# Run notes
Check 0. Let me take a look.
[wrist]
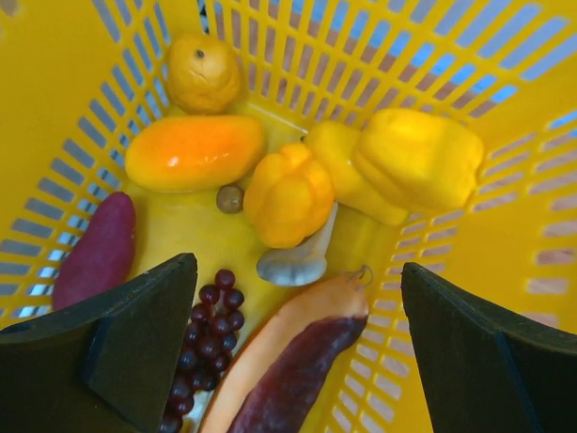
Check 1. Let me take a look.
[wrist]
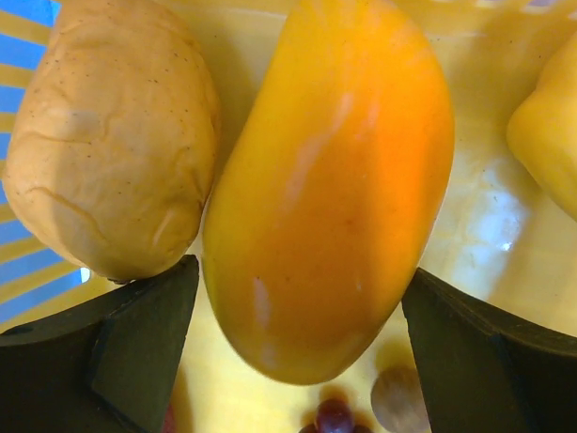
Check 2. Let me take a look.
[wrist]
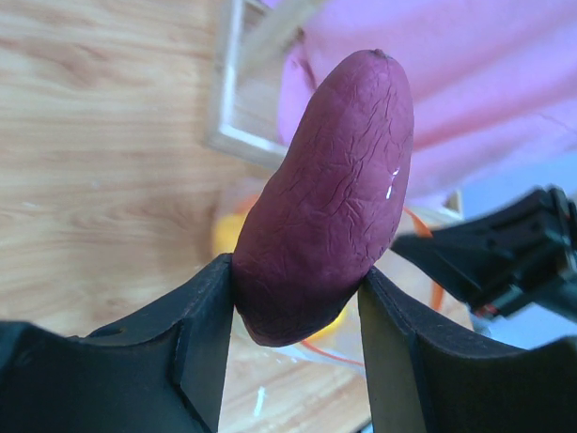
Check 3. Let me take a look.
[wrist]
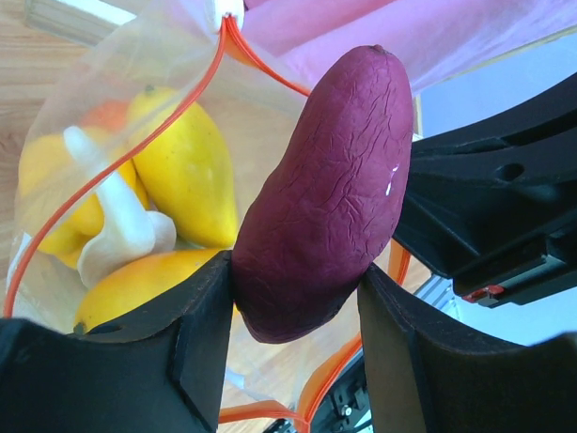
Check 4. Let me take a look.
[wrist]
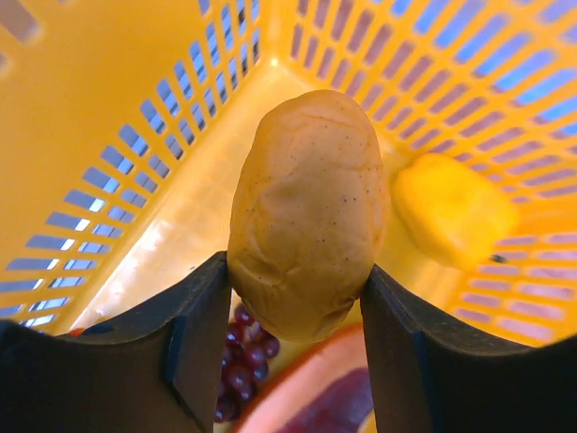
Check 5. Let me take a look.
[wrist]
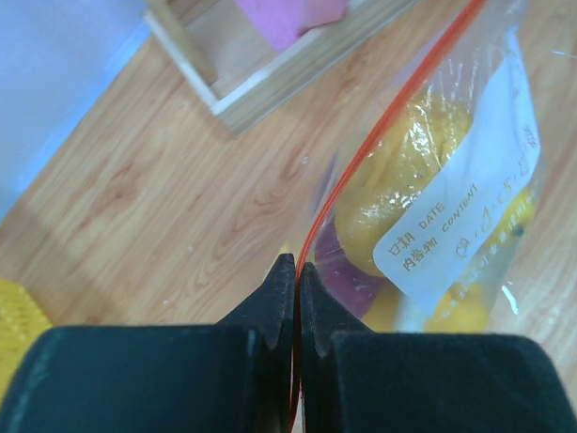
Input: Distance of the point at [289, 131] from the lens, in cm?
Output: 43 centimetres.
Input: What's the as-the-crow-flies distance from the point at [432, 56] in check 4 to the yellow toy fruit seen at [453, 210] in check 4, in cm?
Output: 11 centimetres.
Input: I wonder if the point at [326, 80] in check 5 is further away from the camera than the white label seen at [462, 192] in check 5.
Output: Yes.
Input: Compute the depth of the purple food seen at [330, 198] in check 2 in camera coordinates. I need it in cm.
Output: 12 centimetres.
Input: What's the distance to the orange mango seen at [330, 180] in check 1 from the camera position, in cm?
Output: 10 centimetres.
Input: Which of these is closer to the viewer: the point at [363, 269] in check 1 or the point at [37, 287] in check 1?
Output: The point at [363, 269] in check 1.
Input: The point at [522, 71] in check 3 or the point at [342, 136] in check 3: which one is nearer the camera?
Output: The point at [342, 136] in check 3.
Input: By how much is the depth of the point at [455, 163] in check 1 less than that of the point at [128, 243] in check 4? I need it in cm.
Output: 16 centimetres.
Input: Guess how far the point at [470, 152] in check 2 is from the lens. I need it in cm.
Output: 34 centimetres.
